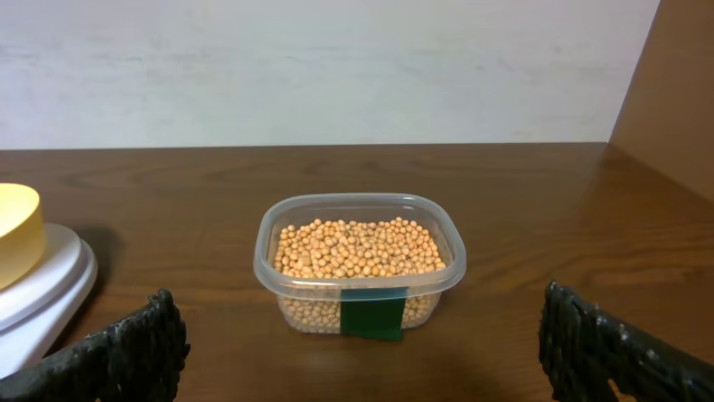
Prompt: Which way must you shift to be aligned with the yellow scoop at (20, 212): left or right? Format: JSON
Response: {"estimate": "left"}

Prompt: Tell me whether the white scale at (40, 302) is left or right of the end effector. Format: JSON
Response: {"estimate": "left"}

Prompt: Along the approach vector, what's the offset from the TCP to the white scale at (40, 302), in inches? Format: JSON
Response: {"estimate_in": 5.5}

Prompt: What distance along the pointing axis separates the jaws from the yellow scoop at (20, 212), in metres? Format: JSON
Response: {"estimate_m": 0.180}

